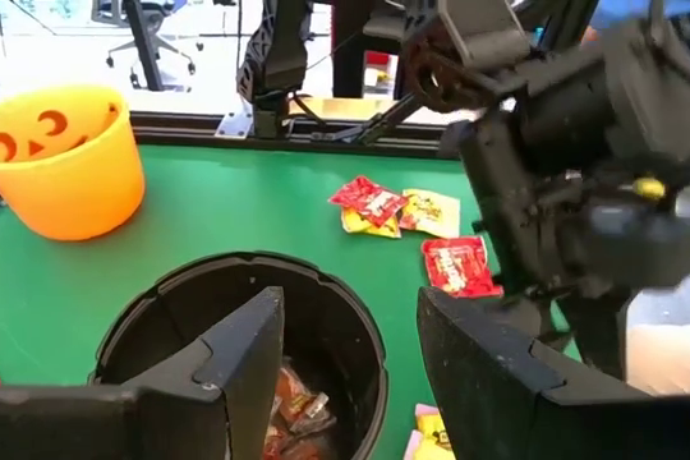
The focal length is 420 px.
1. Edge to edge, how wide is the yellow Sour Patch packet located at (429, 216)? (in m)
0.071 m
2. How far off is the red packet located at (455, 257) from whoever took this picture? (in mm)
463 mm
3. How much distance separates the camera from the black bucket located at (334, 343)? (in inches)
12.7 in
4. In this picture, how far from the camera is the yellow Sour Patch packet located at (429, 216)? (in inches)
20.0 in
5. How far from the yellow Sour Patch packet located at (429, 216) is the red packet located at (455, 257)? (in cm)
6.7 cm
